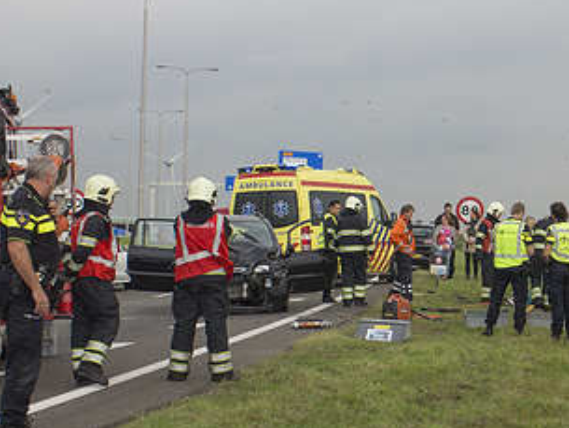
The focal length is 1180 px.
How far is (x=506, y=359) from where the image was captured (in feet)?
43.1

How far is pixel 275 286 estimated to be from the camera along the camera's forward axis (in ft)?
63.9

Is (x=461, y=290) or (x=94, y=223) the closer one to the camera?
(x=94, y=223)

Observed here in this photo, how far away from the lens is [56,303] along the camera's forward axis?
1128cm

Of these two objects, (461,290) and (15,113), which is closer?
(15,113)

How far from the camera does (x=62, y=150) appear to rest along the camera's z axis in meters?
13.5

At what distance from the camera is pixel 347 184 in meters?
27.0

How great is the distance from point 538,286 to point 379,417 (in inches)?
440

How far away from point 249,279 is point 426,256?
64.4 ft

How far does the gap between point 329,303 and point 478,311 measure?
4.68 m

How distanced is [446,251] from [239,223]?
11367 mm

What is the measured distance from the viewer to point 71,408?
9.86m

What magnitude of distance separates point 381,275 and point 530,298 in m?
7.79

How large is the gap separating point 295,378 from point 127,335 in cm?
561

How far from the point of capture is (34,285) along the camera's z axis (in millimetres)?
7886

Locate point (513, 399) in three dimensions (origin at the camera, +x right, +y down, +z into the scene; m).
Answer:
(2.03, 1.64, 10.31)

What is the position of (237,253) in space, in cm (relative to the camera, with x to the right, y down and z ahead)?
(-73, 63, 1929)

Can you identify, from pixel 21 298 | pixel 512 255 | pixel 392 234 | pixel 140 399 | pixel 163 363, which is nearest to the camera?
pixel 21 298

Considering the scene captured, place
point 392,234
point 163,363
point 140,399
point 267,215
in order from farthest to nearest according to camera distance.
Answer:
point 267,215 → point 392,234 → point 163,363 → point 140,399

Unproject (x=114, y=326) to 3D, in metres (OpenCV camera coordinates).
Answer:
(-1.54, 1.03, 11.11)

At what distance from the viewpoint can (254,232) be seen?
21200 mm

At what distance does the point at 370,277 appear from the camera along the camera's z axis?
1121 inches

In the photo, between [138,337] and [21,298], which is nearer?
[21,298]
